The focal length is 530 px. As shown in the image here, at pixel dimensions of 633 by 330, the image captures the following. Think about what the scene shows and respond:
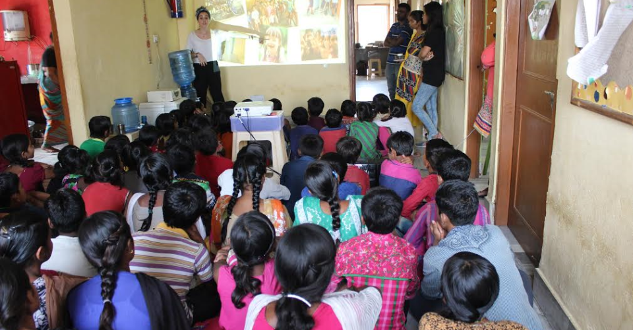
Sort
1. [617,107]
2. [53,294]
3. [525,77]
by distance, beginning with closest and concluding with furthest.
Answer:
[53,294] < [617,107] < [525,77]

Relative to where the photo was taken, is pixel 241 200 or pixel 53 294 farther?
pixel 241 200

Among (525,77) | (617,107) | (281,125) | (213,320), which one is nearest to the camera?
(617,107)

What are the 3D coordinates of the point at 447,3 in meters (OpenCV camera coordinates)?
(1.30, -1.60, 5.32)

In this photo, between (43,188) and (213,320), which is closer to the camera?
(213,320)

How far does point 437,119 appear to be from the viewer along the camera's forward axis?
19.8 ft

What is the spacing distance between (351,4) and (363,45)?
26.6ft

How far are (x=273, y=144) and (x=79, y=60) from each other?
1.72m

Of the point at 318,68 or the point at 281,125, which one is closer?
the point at 281,125

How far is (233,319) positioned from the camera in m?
1.79

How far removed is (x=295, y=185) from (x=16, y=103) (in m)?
3.84

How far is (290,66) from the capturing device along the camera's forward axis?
711 cm

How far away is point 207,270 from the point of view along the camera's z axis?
2.04m

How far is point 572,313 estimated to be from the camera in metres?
2.19

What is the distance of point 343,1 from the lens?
269 inches

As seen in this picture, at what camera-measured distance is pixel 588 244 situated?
2023 mm

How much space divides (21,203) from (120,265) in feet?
4.83

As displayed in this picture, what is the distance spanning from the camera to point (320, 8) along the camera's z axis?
6891mm

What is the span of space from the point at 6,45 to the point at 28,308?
24.3ft

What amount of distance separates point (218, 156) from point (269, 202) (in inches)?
47.9

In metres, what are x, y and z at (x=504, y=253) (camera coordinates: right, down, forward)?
(0.61, 0.29, 1.74)

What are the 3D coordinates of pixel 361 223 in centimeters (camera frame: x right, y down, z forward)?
(18, 24, 218)

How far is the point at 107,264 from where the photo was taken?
4.92 ft
